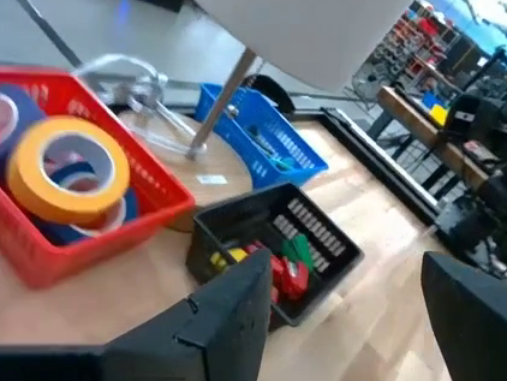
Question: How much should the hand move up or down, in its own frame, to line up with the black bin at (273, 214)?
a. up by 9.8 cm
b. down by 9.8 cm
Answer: b. down by 9.8 cm

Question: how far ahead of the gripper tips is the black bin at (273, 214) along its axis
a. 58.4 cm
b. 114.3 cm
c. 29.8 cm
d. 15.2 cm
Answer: c. 29.8 cm

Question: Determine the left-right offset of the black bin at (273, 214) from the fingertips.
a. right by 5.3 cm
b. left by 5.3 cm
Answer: b. left by 5.3 cm

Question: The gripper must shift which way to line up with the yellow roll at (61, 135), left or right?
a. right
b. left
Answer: b. left

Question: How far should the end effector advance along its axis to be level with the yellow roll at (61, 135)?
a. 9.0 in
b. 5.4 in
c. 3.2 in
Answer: b. 5.4 in

